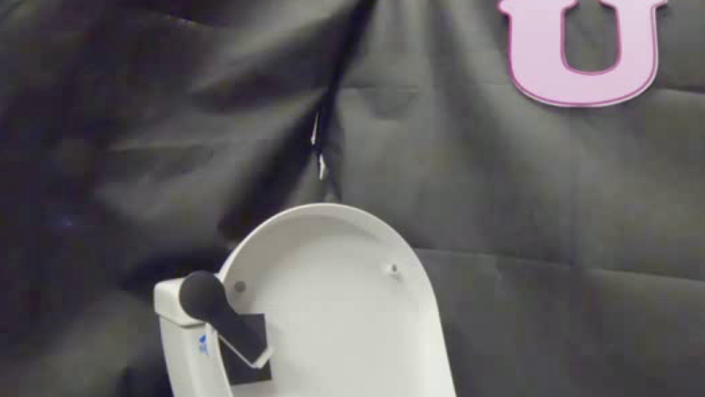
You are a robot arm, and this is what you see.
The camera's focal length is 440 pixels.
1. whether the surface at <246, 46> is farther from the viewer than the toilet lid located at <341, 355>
Yes
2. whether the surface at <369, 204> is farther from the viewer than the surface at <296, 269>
Yes
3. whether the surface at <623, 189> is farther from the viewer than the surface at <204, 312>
Yes
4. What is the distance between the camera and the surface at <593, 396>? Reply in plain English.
Roughly 0.578 m.
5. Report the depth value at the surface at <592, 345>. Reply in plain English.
Close to 0.593 m.
